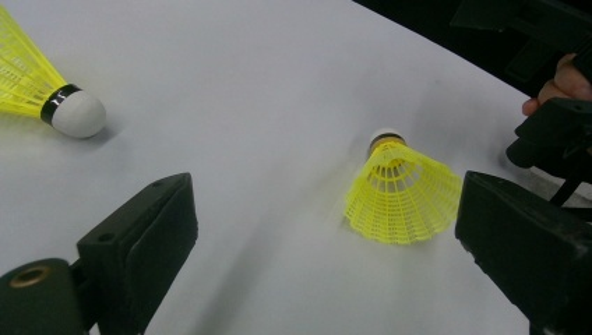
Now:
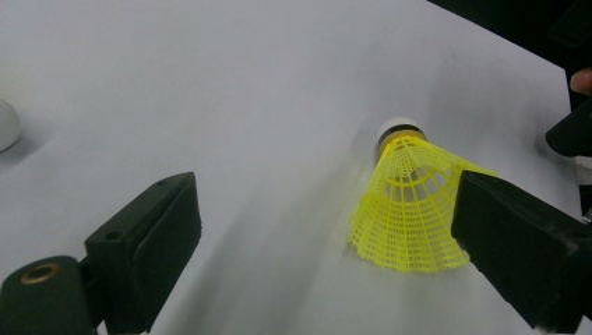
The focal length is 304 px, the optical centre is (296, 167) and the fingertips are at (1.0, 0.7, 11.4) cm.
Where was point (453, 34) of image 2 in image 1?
[438, 63]
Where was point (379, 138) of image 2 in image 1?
[370, 143]
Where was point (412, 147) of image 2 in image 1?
[393, 148]
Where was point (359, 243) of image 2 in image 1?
[351, 219]
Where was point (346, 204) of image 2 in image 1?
[343, 191]
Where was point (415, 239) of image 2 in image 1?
[394, 220]
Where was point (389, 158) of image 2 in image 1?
[376, 158]
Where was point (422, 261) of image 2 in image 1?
[398, 236]
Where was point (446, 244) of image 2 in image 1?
[416, 224]
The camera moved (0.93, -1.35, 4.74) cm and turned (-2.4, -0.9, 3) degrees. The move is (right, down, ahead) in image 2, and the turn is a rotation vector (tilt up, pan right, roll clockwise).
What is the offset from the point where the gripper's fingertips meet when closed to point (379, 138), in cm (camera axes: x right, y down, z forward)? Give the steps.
In image 1: (370, 143)
Lens distortion: small
Without the rotation = (370, 143) rotated by (2.4, 0.9, -3) degrees = (374, 126)
Parallax in y = 126 − 138 = -12 px
Pixels from centre = 126 − 167 = -41 px
Depth = (focal length × move down − pixels from centre × move ahead) ÷ parallax = (304 × (-1.35) − (-41) × 4.74) ÷ (-12) = (-410.4 − (-194.34)) ÷ (-12) = -216.06 ÷ (-12) = 18.0 cm
Right of the camera = (x − centre x) × depth ÷ focal length = (379 − 296) × 18.0 ÷ 304 = 4.9 cm
Down from the camera = (y − centre y) × depth ÷ focal length = (138 − 167) × 18.0 ÷ 304 = -1.7 cm
From the fingertips = (right, down, depth) − fingertips = (4.9, -1.7, 18.0) − (1.0, 0.7, 11.4) = (3.9, -2.4, 6.6) cm
Between the fingers? no
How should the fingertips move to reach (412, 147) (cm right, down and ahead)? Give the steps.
In image 1: (393, 148)
Lens distortion: small
Without the rotation = (393, 148) rotated by (2.4, 0.9, -3) degrees = (397, 130)
Parallax in y = 130 − 147 = -17 px
Pixels from centre = 130 − 167 = -37 px
Depth = (focal length × move down − pixels from centre × move ahead) ÷ parallax = (304 × (-1.35) − (-37) × 4.74) ÷ (-17) = (-410.4 − (-175.38)) ÷ (-17) = -235.02 ÷ (-17) = 13.8 cm
Right of the camera = (x − centre x) × depth ÷ focal length = (412 − 296) × 13.8 ÷ 304 = 5.3 cm
Down from the camera = (y − centre y) × depth ÷ focal length = (147 − 167) × 13.8 ÷ 304 = -0.9 cm
From the fingertips = (right, down, depth) − fingertips = (5.3, -0.9, 13.8) − (1.0, 0.7, 11.4) = (4.3, -1.6, 2.4) cm
Between the fingers? no
